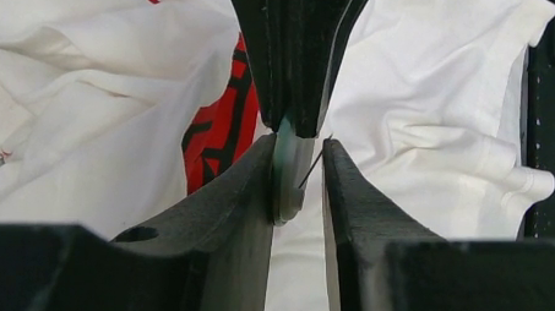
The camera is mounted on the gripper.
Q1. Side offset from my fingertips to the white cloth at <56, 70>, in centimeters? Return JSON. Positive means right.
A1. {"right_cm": -12.5}

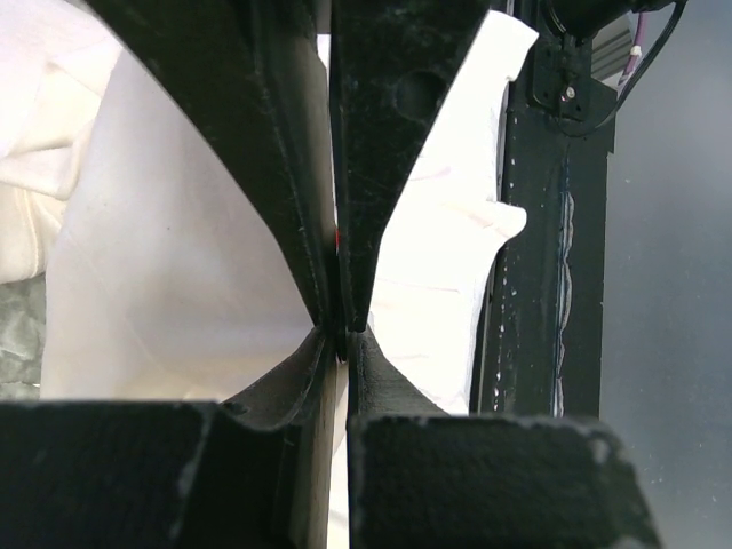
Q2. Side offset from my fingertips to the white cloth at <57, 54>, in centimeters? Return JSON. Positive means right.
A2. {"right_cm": -15.4}

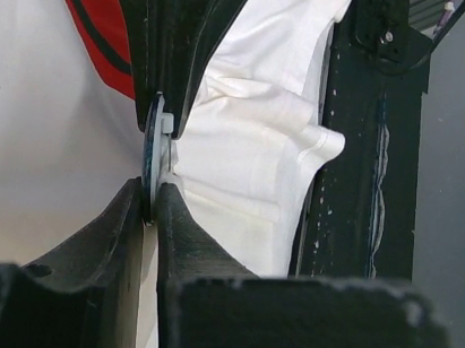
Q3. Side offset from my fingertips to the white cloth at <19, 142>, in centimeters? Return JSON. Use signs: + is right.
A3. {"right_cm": -5.4}

